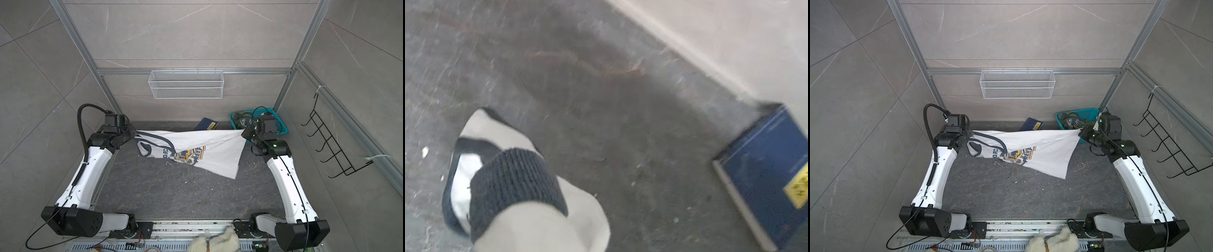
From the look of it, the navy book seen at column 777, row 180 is 22 inches from the camera.
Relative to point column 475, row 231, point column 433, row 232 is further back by 9 inches.
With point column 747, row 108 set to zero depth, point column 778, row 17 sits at -4 inches.
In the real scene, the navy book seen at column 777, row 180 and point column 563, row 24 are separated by 15 inches, point to point.
